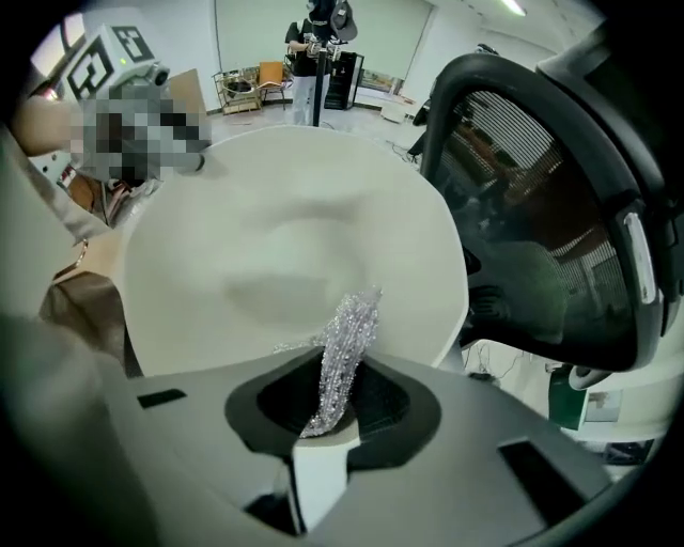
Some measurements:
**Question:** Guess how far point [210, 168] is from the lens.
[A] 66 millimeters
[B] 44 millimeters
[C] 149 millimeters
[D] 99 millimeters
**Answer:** C

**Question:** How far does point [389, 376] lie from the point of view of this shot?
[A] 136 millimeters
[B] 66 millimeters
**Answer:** B

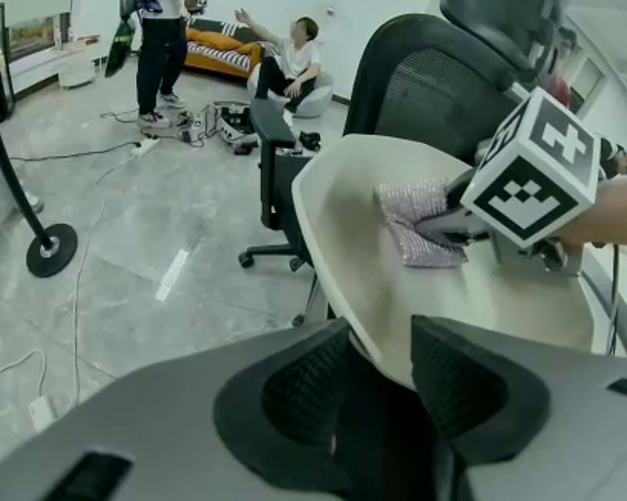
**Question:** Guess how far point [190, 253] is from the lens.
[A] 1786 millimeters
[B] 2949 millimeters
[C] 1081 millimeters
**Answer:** C

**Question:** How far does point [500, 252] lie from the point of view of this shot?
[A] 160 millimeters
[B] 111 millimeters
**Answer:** A

